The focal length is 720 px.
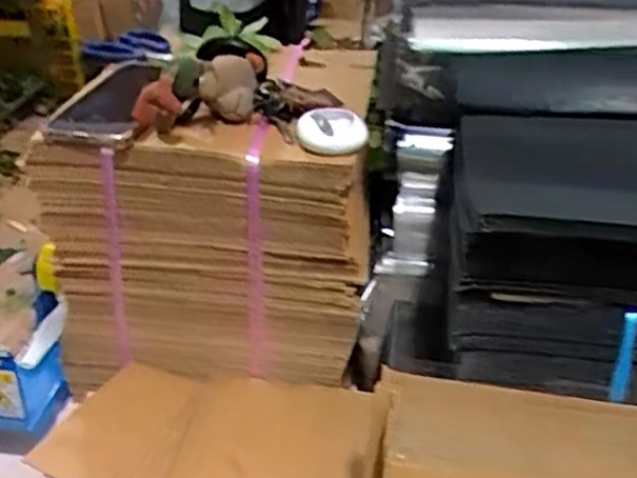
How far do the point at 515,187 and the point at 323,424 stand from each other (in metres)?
0.300

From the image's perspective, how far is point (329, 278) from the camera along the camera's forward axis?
0.665m

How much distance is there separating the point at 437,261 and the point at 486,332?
233mm

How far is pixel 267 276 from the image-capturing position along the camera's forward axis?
2.175 feet

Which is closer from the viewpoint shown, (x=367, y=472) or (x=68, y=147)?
(x=367, y=472)

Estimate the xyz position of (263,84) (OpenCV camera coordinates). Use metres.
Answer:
(-0.050, -0.140, 0.657)

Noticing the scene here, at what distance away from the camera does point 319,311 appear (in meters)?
0.681

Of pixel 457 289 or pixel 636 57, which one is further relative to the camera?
pixel 636 57

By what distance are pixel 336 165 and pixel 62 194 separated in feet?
0.804

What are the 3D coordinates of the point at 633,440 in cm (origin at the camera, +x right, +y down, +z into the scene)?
(19.8, 12.7, 45.3)

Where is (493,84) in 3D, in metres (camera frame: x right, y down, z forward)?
(0.148, -0.131, 0.611)

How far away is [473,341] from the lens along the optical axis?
48.0 cm

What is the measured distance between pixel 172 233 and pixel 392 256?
213 mm

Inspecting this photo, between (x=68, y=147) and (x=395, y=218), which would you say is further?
(x=395, y=218)

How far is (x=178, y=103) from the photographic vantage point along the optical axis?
568 millimetres

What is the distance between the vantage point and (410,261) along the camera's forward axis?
2.347 ft

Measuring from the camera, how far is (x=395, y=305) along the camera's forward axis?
2.338 feet

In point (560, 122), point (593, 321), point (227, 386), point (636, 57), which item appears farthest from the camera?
point (227, 386)

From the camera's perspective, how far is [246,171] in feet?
1.976

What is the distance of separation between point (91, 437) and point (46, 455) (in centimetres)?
4.3

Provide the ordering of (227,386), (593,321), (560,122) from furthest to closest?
1. (227,386)
2. (560,122)
3. (593,321)

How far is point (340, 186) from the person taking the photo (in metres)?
0.608

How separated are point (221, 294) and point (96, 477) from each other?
191 millimetres
